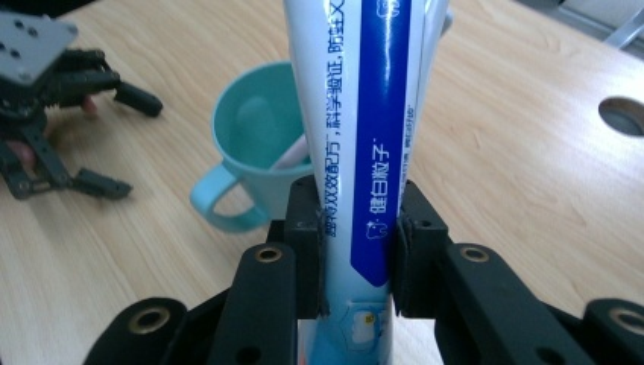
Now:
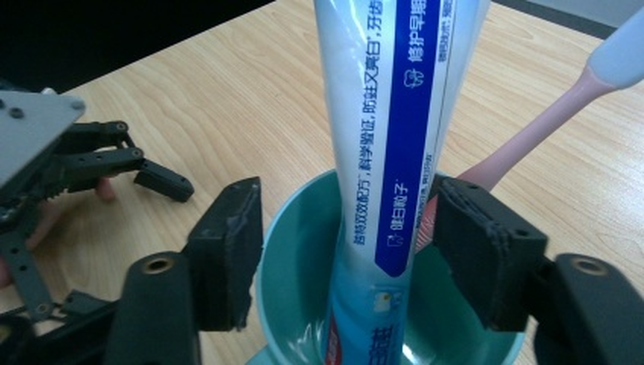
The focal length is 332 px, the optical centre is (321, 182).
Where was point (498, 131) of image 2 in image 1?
hidden
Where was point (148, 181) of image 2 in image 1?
[125, 98]
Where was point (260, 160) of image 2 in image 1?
[215, 85]
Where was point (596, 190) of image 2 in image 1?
[457, 100]
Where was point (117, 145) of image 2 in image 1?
[97, 69]
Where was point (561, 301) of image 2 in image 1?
on the gripper
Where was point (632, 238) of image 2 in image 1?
[472, 129]
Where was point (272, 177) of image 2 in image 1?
hidden
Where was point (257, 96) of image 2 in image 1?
[210, 34]
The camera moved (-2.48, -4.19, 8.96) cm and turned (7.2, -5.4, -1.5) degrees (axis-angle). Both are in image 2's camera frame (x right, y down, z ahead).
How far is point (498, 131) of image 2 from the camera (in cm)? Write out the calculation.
Match in image 1: hidden, so can't triangulate
Estimated depth ≈ 26.9 cm
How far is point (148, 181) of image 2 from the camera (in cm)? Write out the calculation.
Match in image 1: (125, 98)
Lens distortion: small
Without the rotation = (125, 98) rotated by (-7.2, 5.4, 1.5) degrees = (171, 140)
Parallax in y = 140 - 181 = -41 px
Pixels from centre = 140 - 182 = -42 px
Depth = (focal length * move down - pixels from centre * move ahead) / parallax = (332 * (-4.19) - (-42) * 8.96) / (-41) = (-1391.08 - (-376.32)) / (-41) = -1014.76 / (-41) = 24.8 cm
